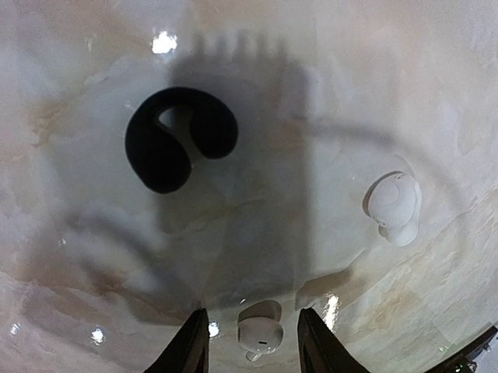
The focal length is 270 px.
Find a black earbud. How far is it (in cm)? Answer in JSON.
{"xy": [173, 144], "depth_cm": 6.1}
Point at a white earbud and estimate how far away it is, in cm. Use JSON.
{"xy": [258, 334], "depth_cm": 8.7}
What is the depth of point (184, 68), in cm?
6.1
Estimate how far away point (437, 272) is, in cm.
11.5
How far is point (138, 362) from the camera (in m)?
0.100
